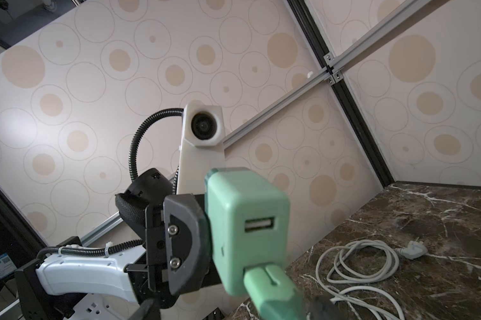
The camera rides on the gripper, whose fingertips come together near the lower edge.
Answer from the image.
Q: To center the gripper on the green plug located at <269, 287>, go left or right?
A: Right, no doubt.
